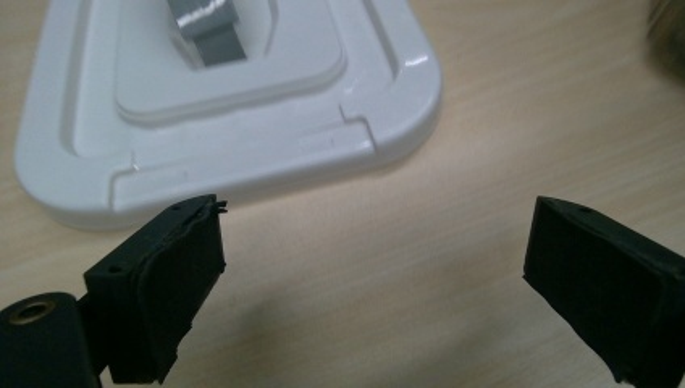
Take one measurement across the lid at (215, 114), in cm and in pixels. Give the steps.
Real size ~ 17.0 cm
Endpoints: (23, 114), (437, 114)
Apparent size = 437 - 23 = 414 px
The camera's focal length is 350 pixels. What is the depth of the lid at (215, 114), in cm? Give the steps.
Distance = focal length * real size / apparent size = 350 * 17.0 / 414 = 14.4 cm
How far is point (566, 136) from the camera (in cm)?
14.0
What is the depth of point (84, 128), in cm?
14.9
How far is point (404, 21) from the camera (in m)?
0.160
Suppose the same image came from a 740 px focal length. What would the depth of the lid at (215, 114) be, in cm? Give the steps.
Distance = focal length * real size / apparent size = 740 * 17.0 / 414 = 30.4 cm
